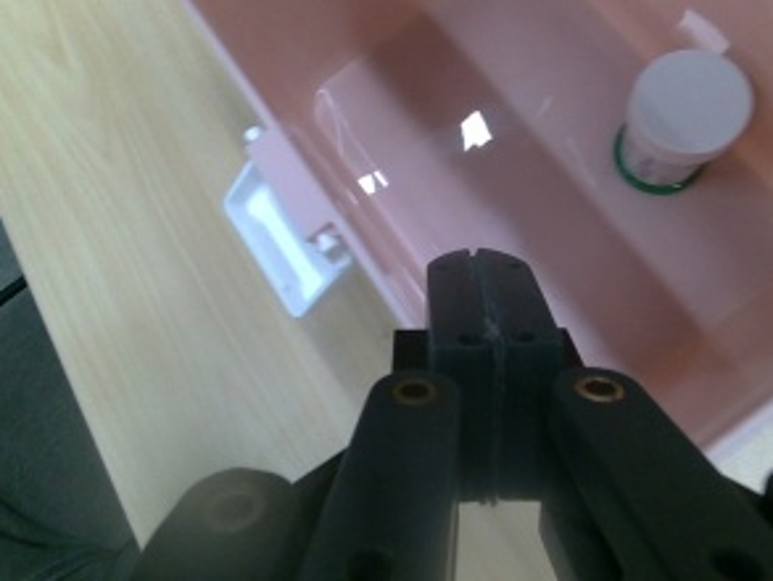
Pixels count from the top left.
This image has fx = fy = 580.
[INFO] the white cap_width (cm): 3.8
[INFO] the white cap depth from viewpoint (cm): 20.1
